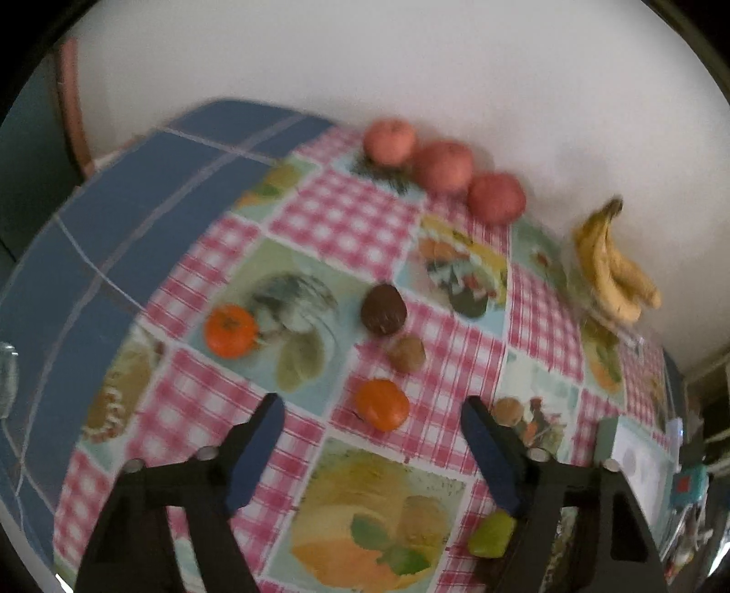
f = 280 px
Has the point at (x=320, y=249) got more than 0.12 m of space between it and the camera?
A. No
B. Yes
B
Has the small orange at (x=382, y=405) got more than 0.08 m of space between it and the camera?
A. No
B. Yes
B
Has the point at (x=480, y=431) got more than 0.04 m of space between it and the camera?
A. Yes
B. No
A
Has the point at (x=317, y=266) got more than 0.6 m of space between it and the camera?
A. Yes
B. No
B
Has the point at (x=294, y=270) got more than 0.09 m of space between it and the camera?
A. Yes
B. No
A
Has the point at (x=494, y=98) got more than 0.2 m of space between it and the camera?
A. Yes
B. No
A
